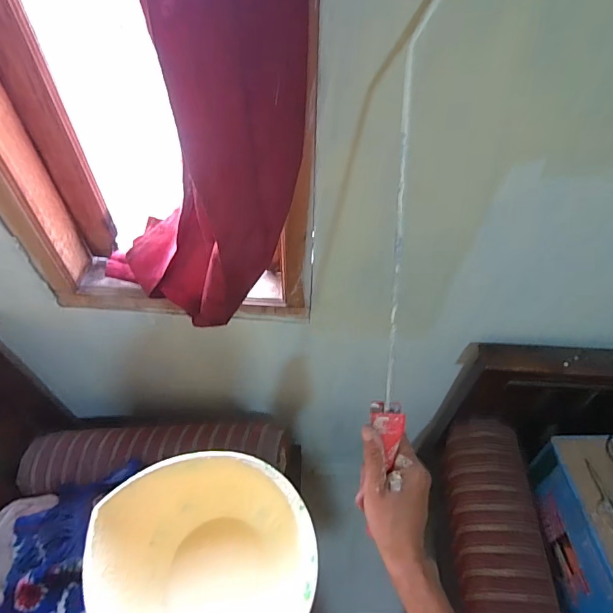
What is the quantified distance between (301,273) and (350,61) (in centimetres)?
34.1

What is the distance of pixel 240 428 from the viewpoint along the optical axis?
38.22 inches

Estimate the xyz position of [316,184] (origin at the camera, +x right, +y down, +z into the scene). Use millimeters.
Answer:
(14, -169, 579)

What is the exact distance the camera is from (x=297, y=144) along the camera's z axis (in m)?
0.48

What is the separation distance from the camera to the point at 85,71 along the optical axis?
0.62 meters

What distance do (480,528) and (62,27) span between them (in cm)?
114.5

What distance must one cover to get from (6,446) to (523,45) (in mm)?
1182

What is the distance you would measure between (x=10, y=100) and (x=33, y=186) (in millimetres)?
122

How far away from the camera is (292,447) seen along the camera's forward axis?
4.046 feet

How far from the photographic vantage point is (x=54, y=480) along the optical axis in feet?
3.12

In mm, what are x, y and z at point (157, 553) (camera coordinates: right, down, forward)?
(-186, 307, 543)

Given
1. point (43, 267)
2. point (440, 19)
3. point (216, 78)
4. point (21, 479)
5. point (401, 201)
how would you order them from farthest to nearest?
point (21, 479), point (43, 267), point (440, 19), point (401, 201), point (216, 78)

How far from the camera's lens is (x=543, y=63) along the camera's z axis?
455 millimetres

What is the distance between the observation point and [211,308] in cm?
61.1

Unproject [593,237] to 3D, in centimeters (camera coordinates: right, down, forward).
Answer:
(46.7, -11.4, 67.5)

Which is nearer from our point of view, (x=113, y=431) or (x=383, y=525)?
(x=383, y=525)

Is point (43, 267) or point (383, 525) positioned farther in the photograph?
point (43, 267)

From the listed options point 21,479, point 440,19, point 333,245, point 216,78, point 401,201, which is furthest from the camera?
point 21,479

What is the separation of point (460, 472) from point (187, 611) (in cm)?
65.2

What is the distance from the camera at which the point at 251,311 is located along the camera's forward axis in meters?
0.82

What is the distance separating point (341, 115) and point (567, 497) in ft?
2.72

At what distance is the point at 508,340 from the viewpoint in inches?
35.29

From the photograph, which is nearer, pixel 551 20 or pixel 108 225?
pixel 551 20
